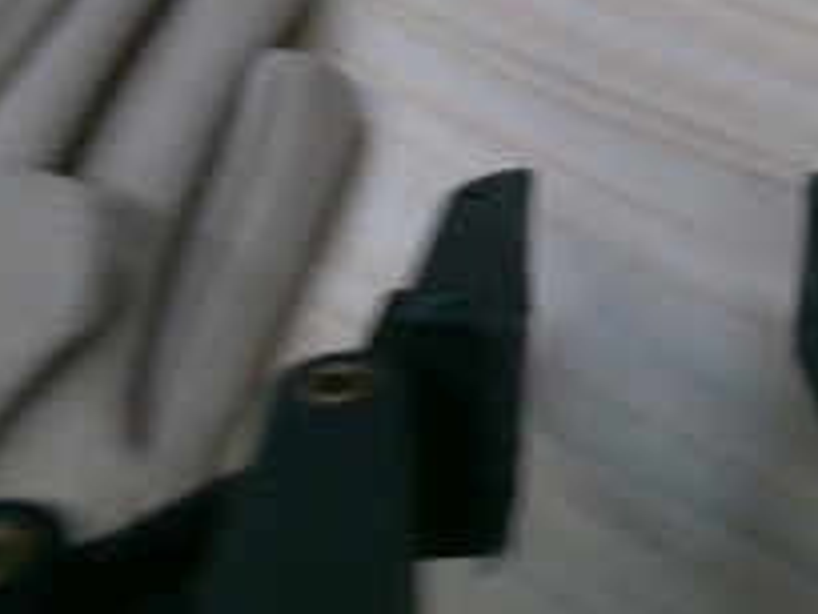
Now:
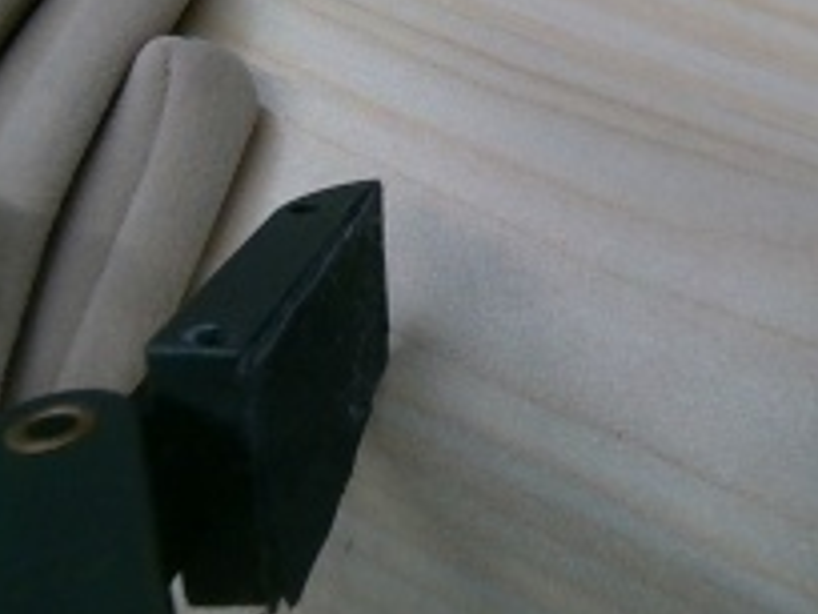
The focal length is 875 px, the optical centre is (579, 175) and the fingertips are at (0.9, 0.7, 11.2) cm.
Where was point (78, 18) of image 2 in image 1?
[198, 31]
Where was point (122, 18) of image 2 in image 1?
[237, 31]
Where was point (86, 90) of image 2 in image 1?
[206, 98]
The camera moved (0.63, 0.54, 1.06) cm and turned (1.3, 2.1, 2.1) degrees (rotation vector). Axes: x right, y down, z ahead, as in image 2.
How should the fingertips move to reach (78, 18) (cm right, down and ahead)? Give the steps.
In image 1: (198, 31)
Lens distortion: small
Without the rotation = (198, 31) rotated by (-1.3, -2.1, -2.1) degrees = (156, 64)
Disparity in x = 156 − 78 = 78 px
Pixels from centre = 156 − 579 = -423 px
Depth = (focal length × move right − pixels from centre × move ahead) / disparity = (875 × 0.63 − (-423) × 1.06) / 78 = (551.25 − (-448.38)) / 78 = 999.63 / 78 = 12.8 cm
Right of the camera = (x − centre x) × depth / focal length = (78 − 579) × 12.8 / 875 = -7.3 cm
Down from the camera = (y − centre y) × depth / focal length = (18 − 175) × 12.8 / 875 = -2.3 cm
Offset = (right, down, depth) − fingertips = (-7.3, -2.3, 12.8) − (0.9, 0.7, 11.2) = (-8.2, -3.0, 1.6) cm
Between the fingers? no
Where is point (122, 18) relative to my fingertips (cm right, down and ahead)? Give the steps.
In image 1: (237, 31)
Lens distortion: small
Without the rotation = (237, 31) rotated by (-1.3, -2.1, -2.1) degrees = (196, 63)
Disparity in x = 196 − 122 = 74 px
Pixels from centre = 196 − 579 = -383 px
Depth = (focal length × move right − pixels from centre × move ahead) / disparity = (875 × 0.63 − (-383) × 1.06) / 74 = (551.25 − (-405.98)) / 74 = 957.23 / 74 = 12.9 cm
Right of the camera = (x − centre x) × depth / focal length = (122 − 579) × 12.9 / 875 = -6.7 cm
Down from the camera = (y − centre y) × depth / focal length = (18 − 175) × 12.9 / 875 = -2.3 cm
Offset = (right, down, depth) − fingertips = (-6.7, -2.3, 12.9) − (0.9, 0.7, 11.2) = (-7.6, -3.0, 1.7) cm
Between the fingers? no
